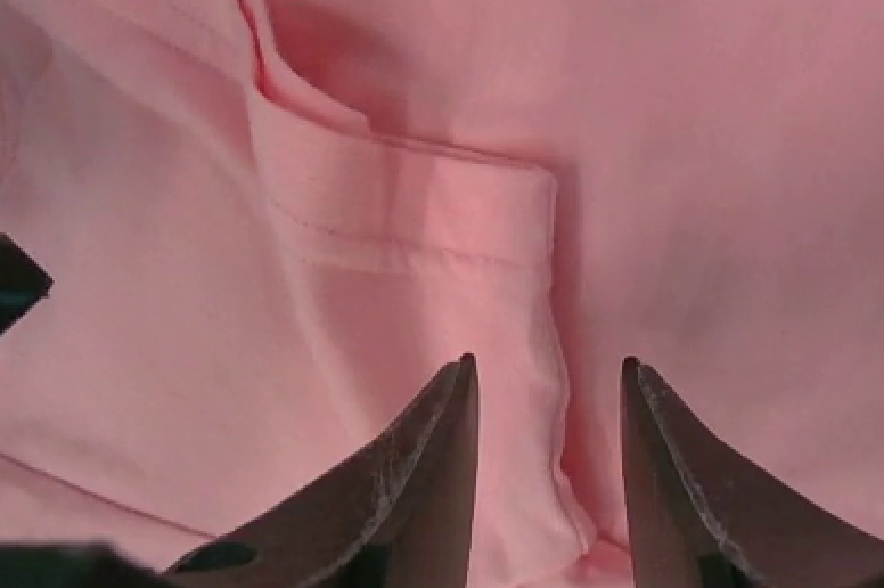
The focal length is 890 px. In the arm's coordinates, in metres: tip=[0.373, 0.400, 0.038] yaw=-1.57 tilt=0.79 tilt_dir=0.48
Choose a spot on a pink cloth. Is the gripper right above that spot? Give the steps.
Pink cloth: at (823, 62)
Spot straight below the gripper: (596, 350)
Error right in the picture ≈ 0.039 m
Error up in the picture ≈ 0.052 m
Picture right, in the arm's axes = (cos(yaw), sin(yaw)) = (cos(-1.57), sin(-1.57)) = (0.001, -1.000)
Picture up, in the arm's axes = (-sin(yaw), cos(yaw)) = (1.000, 0.001)
Move = error right * picture right + error up * picture up = 0.039 * (0.001, -1.000) + 0.052 * (1.000, 0.001) = (0.052, -0.039) m
Goal = tip + move = (0.373, 0.400) + (0.052, -0.039) = (0.425, 0.361) m
Distance to move = sqrt(0.052^2 + (-0.039)^2) = 0.065 m
Lined up (within 0.02 m)? 0.065 >= 0.02, so no
